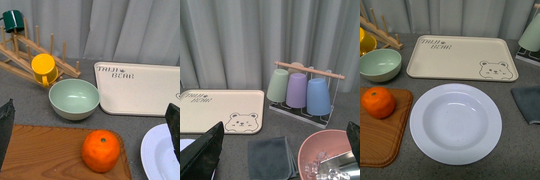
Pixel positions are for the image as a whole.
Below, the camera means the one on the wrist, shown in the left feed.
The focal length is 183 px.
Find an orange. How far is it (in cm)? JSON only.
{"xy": [100, 150], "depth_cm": 32.8}
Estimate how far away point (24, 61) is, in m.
0.602
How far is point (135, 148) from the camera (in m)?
0.419
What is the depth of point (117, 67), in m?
0.723
